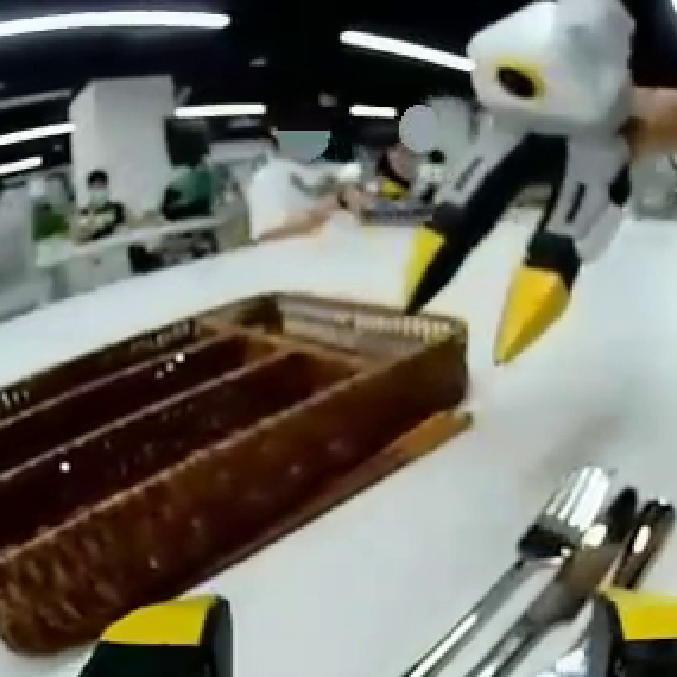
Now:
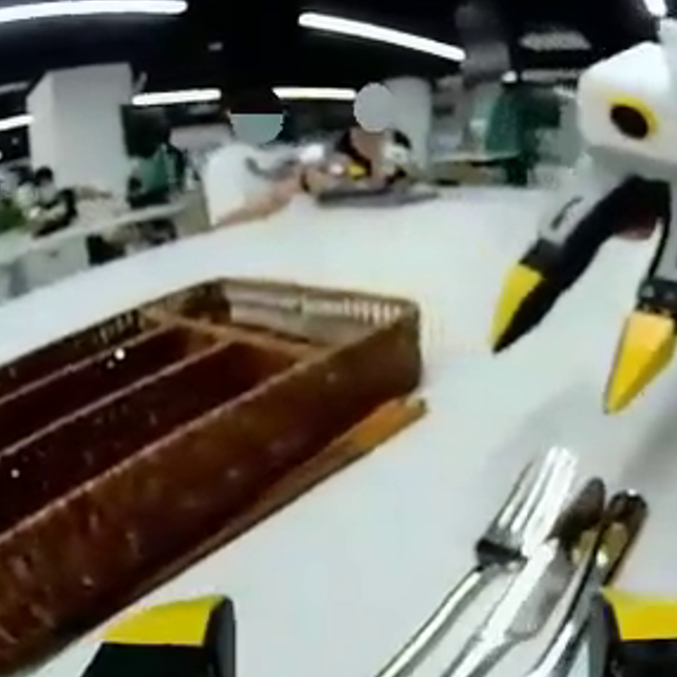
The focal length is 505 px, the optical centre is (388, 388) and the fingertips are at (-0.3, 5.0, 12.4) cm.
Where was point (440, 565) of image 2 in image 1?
[485, 561]
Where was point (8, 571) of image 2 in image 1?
[81, 550]
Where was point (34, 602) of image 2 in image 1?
[101, 580]
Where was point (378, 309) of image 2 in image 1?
[428, 327]
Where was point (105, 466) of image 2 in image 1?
[176, 459]
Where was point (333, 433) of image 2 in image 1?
[387, 439]
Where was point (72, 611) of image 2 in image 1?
[137, 591]
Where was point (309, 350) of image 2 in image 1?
[365, 362]
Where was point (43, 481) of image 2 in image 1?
[110, 471]
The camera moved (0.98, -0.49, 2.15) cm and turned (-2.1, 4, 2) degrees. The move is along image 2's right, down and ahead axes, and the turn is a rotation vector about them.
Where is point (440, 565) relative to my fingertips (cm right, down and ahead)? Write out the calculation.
In image 1: (485, 561)
Lens distortion: small
Corrected for the turn = (485, 561) rotated by (2.1, -4, -2) degrees = (453, 536)
Shift in y = 536 - 565 = -29 px
Pixels from centre = 536 - 388 = 148 px
Depth = (focal length * move down - pixels from centre * move ahead) / shift = (505 * (-0.49) - 148 * 2.15) / (-29) = (-247.45 - 318.2) / (-29) = -565.65 / (-29) = 19.5 cm
Right of the camera ~ 2.1 cm
Down from the camera ~ 7.2 cm
From the fingertips = (right, down, depth) - fingertips = (2.1, 7.2, 19.5) - (-0.3, 5.0, 12.4) = (2.4, 2.2, 7.1) cm
Would the fingertips close on that exact spot? no
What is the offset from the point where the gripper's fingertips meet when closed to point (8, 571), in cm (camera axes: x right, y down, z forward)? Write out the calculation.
In image 1: (81, 550)
Lens distortion: too large to triangulate
Estimated depth ~ 14.2 cm
Right of the camera ~ -14.5 cm
Down from the camera ~ 7.0 cm
From the fingertips = (right, down, depth) - fingertips = (-14.5, 7.0, 14.2) - (-0.3, 5.0, 12.4) = (-14.2, 2.0, 1.8) cm
Would the fingertips close on that exact spot? no
